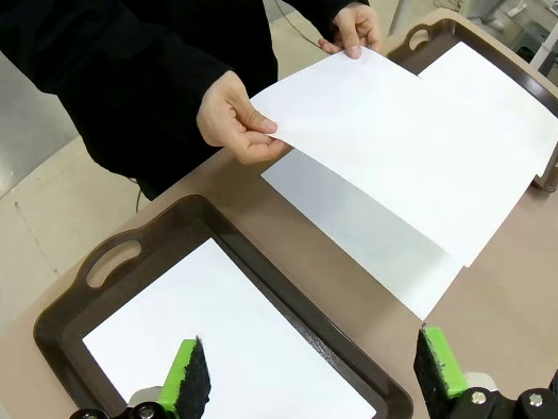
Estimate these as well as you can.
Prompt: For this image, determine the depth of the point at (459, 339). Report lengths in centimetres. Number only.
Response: 44.9

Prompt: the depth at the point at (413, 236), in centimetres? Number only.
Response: 51.3

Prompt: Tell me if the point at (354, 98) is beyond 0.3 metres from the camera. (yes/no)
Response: yes

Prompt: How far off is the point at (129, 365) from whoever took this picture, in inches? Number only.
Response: 16.0

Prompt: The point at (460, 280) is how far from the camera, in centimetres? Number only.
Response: 48.8

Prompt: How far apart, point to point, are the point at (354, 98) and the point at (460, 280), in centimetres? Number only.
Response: 28.7

